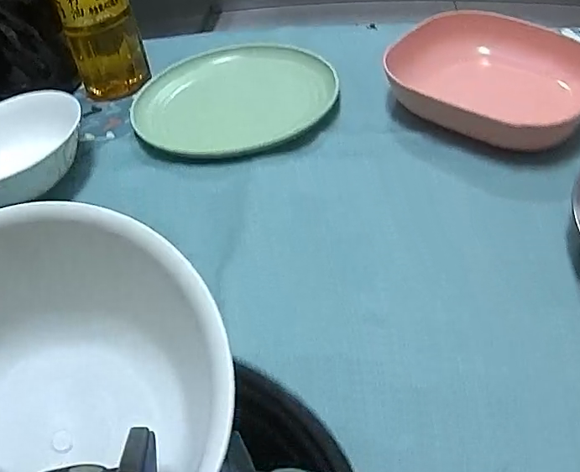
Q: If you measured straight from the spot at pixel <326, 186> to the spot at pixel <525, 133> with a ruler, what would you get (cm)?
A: Looks like 12.2 cm.
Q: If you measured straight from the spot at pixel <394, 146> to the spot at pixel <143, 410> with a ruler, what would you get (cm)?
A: Looks like 26.8 cm.
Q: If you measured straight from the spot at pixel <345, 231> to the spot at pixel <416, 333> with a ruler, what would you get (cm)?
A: Looks like 7.5 cm.
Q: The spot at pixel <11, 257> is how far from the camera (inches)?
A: 6.2 in or so.
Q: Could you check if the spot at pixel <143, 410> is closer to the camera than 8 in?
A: yes
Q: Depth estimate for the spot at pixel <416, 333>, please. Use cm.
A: Roughly 28.0 cm from the viewpoint.
